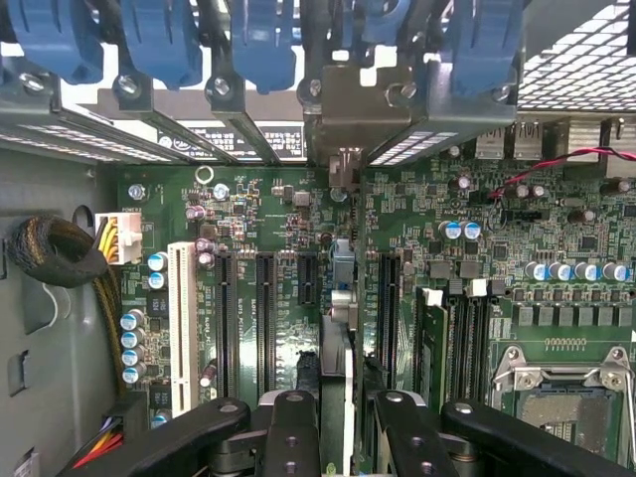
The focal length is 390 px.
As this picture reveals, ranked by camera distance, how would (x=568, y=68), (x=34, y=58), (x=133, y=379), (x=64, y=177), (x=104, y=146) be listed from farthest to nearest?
(x=133, y=379), (x=64, y=177), (x=104, y=146), (x=568, y=68), (x=34, y=58)

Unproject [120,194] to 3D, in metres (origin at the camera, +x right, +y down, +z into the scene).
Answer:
(-0.098, -0.024, 0.194)

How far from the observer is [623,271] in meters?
0.195

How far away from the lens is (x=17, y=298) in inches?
5.51

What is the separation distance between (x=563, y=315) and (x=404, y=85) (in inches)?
6.82

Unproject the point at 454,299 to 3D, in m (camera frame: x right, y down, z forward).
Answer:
(0.068, 0.028, 0.193)

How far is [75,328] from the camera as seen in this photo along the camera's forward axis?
17.3 centimetres

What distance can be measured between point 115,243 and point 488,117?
15.6cm

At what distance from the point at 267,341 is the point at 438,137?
0.136 metres

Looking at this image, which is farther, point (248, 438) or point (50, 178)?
point (50, 178)

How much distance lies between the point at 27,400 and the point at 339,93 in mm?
158

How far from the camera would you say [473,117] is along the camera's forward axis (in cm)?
8.8

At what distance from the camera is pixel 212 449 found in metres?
0.089

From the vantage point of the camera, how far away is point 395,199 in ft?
0.644

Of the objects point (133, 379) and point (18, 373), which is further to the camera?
point (133, 379)

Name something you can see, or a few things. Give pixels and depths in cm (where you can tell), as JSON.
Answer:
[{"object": "perforated grille", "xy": [586, 60], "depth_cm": 10.5}, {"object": "motherboard", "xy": [247, 200], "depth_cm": 19.6}, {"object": "gpu", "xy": [338, 348]}]

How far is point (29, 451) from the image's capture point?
14.7 cm

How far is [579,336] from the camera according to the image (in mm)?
204
